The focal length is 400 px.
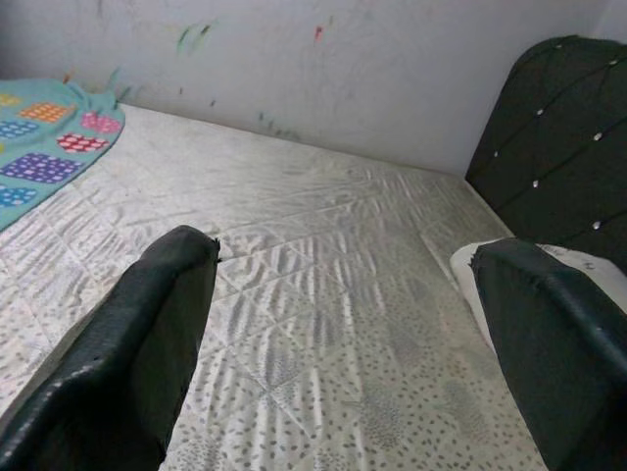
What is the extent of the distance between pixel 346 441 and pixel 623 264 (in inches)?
29.14

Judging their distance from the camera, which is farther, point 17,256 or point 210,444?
point 17,256

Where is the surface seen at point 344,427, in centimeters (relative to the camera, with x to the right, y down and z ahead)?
(4.2, 26.3, 53.6)

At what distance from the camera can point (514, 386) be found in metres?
0.09

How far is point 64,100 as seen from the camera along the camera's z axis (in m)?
1.28

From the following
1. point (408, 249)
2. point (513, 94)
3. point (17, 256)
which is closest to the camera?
point (17, 256)

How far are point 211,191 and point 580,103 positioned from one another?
3.298 ft

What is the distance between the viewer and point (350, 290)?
79.6 centimetres

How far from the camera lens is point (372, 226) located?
106.2 cm

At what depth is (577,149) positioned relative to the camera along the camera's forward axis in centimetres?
103.1

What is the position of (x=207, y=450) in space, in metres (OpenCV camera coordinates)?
(-0.126, 0.259, 0.469)

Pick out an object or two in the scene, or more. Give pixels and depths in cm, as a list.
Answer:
- pillow [588, 260]: 80.4 cm

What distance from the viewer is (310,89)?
1453mm

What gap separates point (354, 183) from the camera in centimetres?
129.6

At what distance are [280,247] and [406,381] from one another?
0.39 metres

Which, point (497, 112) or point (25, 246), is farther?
point (497, 112)

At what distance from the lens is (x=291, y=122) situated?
1.51 m

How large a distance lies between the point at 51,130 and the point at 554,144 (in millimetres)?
1408
